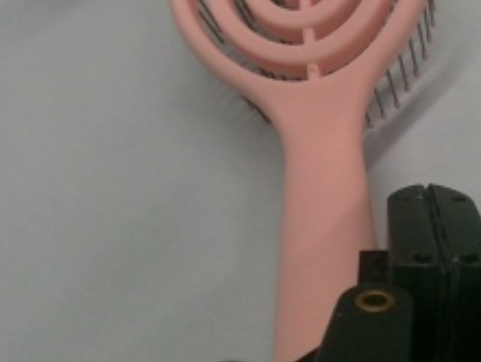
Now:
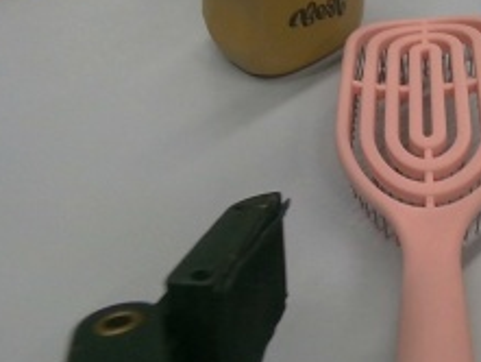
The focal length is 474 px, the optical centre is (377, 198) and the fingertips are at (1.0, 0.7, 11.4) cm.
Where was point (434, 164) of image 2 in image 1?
[313, 16]
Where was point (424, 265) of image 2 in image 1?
[308, 163]
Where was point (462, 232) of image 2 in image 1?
[361, 108]
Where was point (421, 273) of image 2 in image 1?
[303, 173]
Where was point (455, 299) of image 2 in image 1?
[355, 206]
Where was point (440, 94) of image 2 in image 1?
out of view
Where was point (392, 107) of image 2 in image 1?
out of view
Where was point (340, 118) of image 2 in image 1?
out of view
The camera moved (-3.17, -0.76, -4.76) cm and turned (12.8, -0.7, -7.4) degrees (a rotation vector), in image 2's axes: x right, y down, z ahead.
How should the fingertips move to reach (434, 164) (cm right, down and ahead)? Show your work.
Same point in image 1: (313, 16)
Lens distortion: small
Corrected for the turn = (313, 16) rotated by (-12.8, 0.7, 7.4) degrees = (338, 124)
Parallax in x = 338 - 434 = -96 px
Pixels from centre = 338 - 377 = -39 px
Depth = (focal length * move right - pixels from centre * move ahead) / parallax = (474 * (-3.17) - (-39) * (-4.76)) / (-96) = (-1502.58 - 185.64) / (-96) = -1688.22 / (-96) = 17.6 cm
Right of the camera = (x - centre x) * depth / focal length = (434 - 377) * 17.6 / 474 = 2.1 cm
Down from the camera = (y - centre y) * depth / focal length = (164 - 198) * 17.6 / 474 = -1.3 cm
Offset = (right, down, depth) - fingertips = (2.1, -1.3, 17.6) - (1.0, 0.7, 11.4) = (1.1, -2.0, 6.2) cm
If I closed now, would that point be between the fingertips? no
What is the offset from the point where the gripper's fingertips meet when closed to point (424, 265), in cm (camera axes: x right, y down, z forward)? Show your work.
Same point in image 1: (308, 163)
Lens distortion: small
Corrected for the turn = (308, 163) rotated by (-12.8, 0.7, 7.4) degrees = (312, 261)
Parallax in x = 312 - 424 = -112 px
Pixels from centre = 312 - 377 = -65 px
Depth = (focal length * move right - pixels from centre * move ahead) / parallax = (474 * (-3.17) - (-65) * (-4.76)) / (-112) = (-1502.58 - 309.4) / (-112) = -1811.98 / (-112) = 16.2 cm
Right of the camera = (x - centre x) * depth / focal length = (424 - 377) * 16.2 / 474 = 1.6 cm
Down from the camera = (y - centre y) * depth / focal length = (265 - 198) * 16.2 / 474 = 2.3 cm
Offset = (right, down, depth) - fingertips = (1.6, 2.3, 16.2) - (1.0, 0.7, 11.4) = (0.6, 1.6, 4.8) cm
If I closed now, would that point be between the fingertips? no
